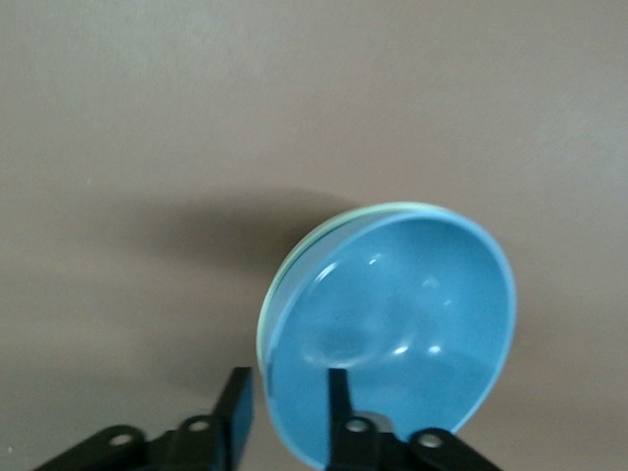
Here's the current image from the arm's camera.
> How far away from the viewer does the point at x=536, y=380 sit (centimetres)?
Approx. 31 centimetres
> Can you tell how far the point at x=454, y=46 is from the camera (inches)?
Approx. 9 inches
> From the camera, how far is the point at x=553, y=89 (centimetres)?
Approx. 25 centimetres
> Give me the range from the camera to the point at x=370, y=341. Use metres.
Approx. 0.26 metres
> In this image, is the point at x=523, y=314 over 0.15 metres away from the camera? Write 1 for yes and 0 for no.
1
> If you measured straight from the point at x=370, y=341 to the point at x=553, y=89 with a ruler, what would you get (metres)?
Approx. 0.19 metres
